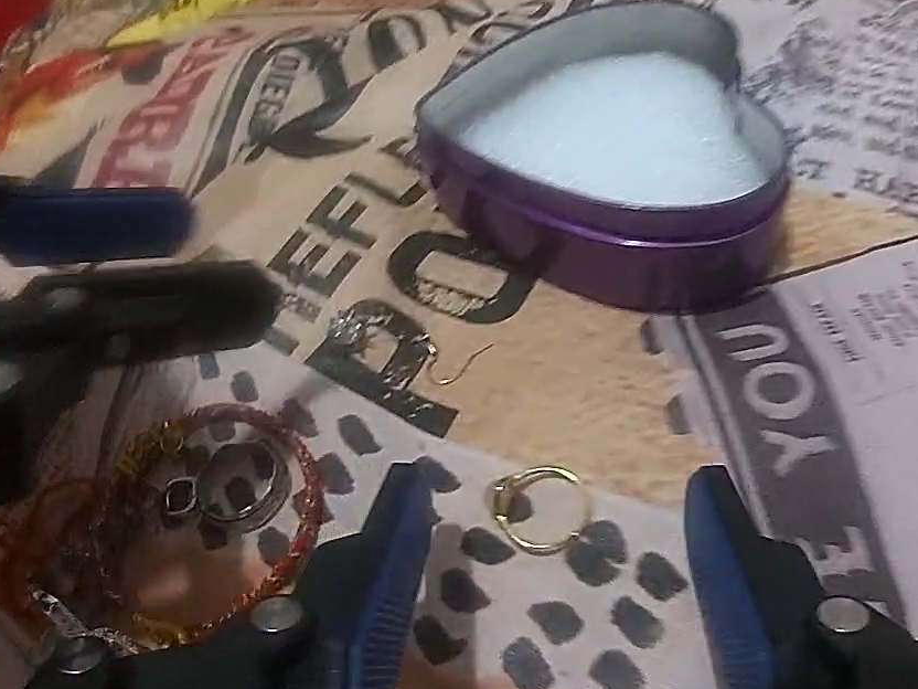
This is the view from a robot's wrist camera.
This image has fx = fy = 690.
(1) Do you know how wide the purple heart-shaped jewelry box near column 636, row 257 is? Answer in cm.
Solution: My estimate is 8.5 cm.
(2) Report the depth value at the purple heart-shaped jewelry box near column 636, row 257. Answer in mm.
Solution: 157 mm or so.
